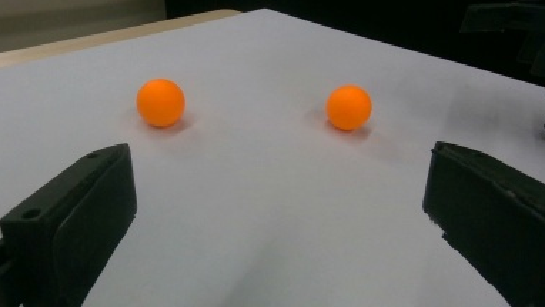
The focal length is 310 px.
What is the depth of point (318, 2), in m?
0.918
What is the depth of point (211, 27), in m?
0.492
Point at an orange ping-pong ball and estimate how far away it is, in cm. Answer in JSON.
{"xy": [160, 99], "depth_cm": 24.8}
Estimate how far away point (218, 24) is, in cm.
50.8
